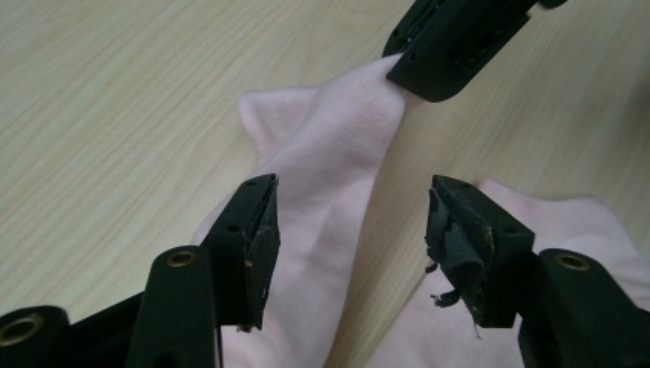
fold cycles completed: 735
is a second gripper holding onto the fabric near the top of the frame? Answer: Yes, a black gripper at the top is pinching the end of the fabric.
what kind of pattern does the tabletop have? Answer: It has a light wood grain pattern with fine streaks.
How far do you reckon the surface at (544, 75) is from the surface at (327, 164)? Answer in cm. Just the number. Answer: 16.6
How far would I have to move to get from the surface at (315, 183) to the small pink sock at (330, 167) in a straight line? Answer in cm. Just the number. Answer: 0.7
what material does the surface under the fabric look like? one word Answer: Wood
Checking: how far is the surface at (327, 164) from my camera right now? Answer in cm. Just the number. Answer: 11.0
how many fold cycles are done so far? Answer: 735 fold cycles have been completed.
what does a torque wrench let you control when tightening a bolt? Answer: The tightening torque applied
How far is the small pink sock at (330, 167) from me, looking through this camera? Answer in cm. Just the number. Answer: 11.4
